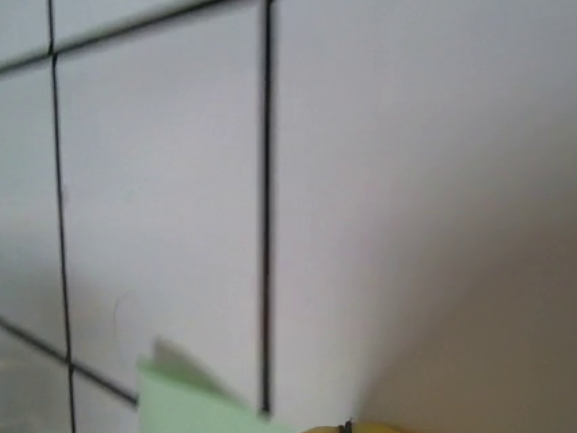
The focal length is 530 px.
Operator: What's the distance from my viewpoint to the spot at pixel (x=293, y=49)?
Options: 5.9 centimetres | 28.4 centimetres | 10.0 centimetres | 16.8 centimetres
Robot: 10.0 centimetres
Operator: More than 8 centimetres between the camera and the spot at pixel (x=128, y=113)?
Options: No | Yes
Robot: Yes
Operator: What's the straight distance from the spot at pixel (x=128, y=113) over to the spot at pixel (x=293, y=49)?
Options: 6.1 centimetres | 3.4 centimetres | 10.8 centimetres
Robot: 6.1 centimetres
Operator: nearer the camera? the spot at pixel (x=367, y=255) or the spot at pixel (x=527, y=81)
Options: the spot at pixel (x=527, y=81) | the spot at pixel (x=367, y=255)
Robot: the spot at pixel (x=527, y=81)
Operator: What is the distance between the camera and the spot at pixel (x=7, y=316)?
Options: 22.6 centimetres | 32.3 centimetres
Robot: 22.6 centimetres
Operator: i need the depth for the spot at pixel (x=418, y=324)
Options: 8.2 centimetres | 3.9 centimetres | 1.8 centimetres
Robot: 8.2 centimetres
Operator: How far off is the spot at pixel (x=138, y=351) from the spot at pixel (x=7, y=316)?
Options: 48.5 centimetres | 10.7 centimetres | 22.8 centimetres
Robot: 10.7 centimetres
